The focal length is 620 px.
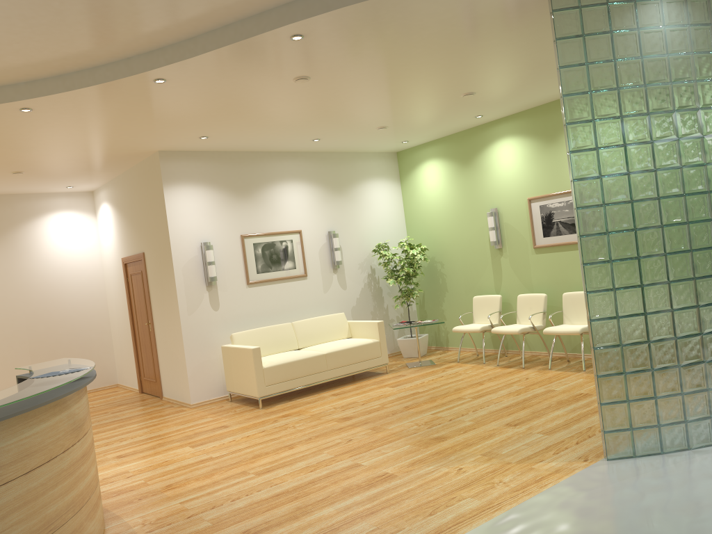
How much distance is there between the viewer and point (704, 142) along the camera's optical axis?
441 centimetres

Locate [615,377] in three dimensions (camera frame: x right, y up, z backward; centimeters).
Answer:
(183, -78, -435)

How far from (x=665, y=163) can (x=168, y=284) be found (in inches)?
240

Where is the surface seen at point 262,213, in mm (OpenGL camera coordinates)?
(-1334, 769, -8796)

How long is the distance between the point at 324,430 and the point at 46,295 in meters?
6.17

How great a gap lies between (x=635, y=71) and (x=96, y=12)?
3728mm

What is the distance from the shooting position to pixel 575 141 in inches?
171

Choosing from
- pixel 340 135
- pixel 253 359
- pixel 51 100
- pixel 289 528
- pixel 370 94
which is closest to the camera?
pixel 289 528

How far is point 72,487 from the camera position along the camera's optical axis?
3.69 metres

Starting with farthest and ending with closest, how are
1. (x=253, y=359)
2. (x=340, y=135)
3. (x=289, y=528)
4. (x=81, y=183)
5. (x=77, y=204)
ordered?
(x=77, y=204) → (x=81, y=183) → (x=340, y=135) → (x=253, y=359) → (x=289, y=528)

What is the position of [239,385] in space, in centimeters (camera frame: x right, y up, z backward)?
(-147, -149, -776)

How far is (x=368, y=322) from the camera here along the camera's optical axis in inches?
344

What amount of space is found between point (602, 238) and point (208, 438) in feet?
14.1

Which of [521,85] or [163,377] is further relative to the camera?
[163,377]

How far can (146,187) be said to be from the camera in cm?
843

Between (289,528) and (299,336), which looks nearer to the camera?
(289,528)

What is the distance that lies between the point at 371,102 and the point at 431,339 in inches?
184

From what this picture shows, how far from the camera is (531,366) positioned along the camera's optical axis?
25.9 feet

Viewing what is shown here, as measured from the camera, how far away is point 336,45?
4.91m

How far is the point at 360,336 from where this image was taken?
8.93 m

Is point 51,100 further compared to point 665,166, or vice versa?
point 51,100

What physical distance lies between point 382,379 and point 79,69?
519 centimetres

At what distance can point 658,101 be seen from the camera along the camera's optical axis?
436cm
